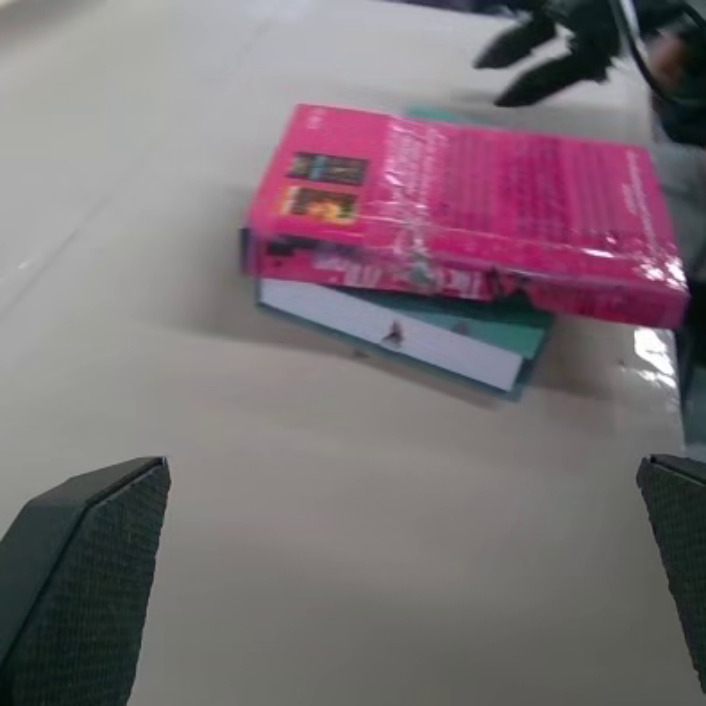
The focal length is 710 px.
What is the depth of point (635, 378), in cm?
36.2
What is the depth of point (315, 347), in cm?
35.2
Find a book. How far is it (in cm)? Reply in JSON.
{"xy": [374, 201], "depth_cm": 37.0}
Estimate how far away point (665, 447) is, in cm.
33.5
